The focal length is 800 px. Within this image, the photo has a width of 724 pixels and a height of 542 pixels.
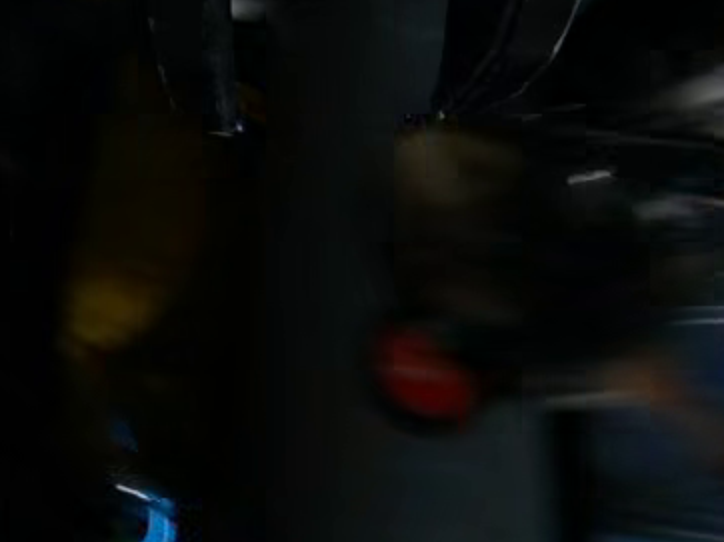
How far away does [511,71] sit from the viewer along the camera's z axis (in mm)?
94

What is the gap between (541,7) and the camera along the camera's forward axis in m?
0.08

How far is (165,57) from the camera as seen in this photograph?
0.09 m

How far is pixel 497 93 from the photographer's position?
0.10m

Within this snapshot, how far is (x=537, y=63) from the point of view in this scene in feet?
0.30
